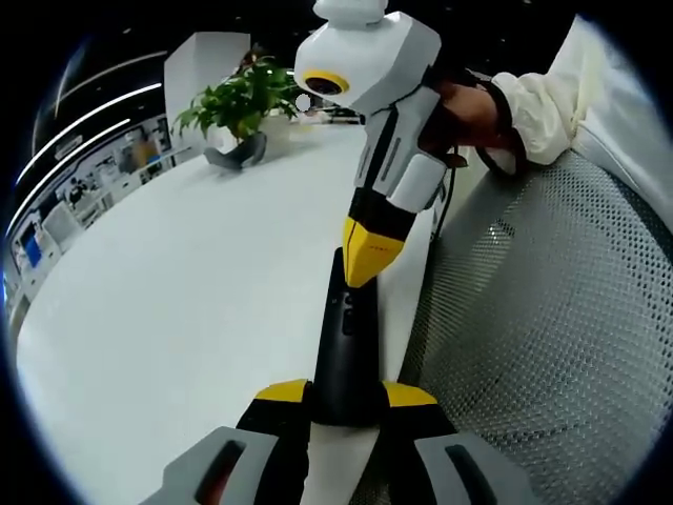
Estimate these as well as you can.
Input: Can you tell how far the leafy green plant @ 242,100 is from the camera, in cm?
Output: It's about 39 cm away.
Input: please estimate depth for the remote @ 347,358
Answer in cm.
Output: The remote @ 347,358 sits about 12 cm away.
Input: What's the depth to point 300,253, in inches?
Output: I'd say 9 in.
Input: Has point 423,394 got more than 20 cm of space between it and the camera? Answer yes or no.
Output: No.
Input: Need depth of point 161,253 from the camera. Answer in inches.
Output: Estimated at 9 in.
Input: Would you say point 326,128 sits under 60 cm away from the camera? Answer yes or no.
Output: No.
